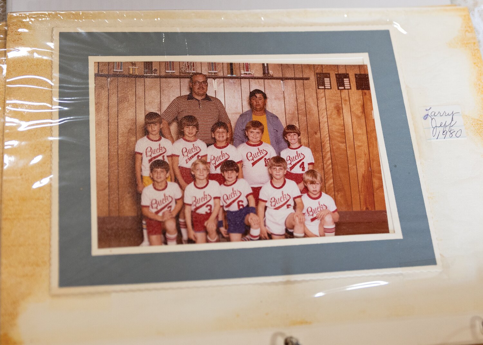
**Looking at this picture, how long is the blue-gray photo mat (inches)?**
8.6

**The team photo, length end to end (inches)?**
6.9

